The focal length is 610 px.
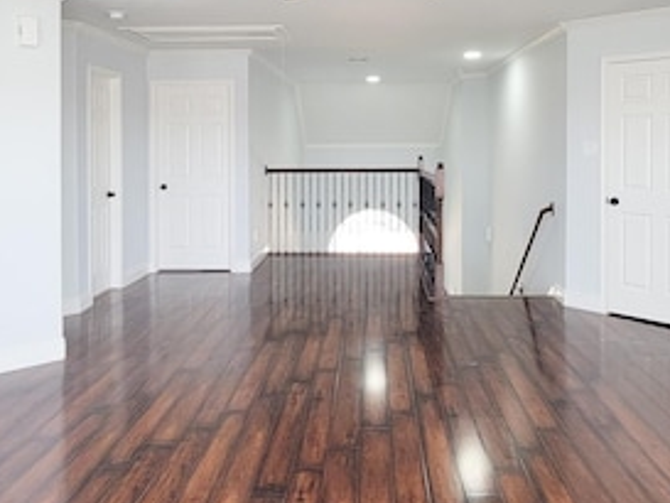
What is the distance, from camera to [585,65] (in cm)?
492

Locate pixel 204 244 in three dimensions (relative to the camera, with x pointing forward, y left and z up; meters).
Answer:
(6.88, 1.44, 0.14)

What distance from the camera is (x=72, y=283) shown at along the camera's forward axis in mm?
5198

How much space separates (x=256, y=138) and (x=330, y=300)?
2408 millimetres

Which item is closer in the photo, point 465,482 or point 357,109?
point 465,482

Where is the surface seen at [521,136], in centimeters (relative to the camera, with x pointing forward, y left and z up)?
(675, -211, 134)

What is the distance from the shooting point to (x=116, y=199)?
609 cm

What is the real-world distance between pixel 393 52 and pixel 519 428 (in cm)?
445

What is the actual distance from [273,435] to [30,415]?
1.33m

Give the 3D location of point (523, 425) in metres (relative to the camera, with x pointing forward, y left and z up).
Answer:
(3.19, -0.95, -0.84)

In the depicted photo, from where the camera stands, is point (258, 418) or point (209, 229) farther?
point (209, 229)

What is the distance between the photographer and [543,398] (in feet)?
11.5

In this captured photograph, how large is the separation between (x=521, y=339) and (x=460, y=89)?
560 cm

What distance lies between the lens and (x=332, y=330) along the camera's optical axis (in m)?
4.82

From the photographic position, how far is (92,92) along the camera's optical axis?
18.1 ft

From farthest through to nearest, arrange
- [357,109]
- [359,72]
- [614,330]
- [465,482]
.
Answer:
[357,109]
[359,72]
[614,330]
[465,482]

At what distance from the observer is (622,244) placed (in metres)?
5.05

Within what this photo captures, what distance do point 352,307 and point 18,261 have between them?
8.69 ft

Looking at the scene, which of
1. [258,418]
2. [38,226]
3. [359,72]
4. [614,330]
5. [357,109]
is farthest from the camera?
[357,109]

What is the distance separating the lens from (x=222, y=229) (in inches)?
270

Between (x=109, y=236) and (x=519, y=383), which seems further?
(x=109, y=236)

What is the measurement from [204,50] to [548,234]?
4027 millimetres

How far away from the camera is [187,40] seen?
19.2 feet
